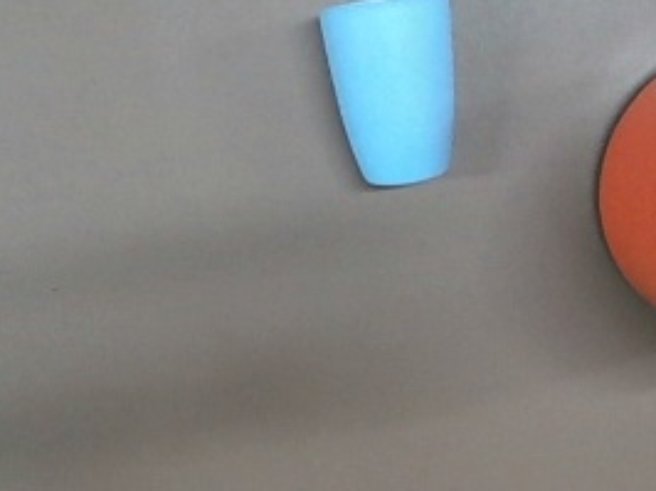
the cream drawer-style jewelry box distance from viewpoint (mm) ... cream drawer-style jewelry box not visible
small light-blue cup pixel ... <390, 87>
